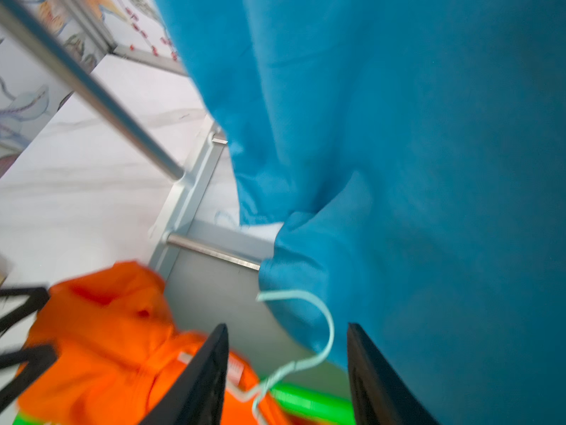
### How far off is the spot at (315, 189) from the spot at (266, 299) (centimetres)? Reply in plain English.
It comes to 14.8 cm.

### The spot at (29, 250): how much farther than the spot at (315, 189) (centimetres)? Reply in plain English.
That's about 14.5 cm.

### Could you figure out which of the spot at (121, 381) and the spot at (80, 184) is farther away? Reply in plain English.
It's the spot at (80, 184).

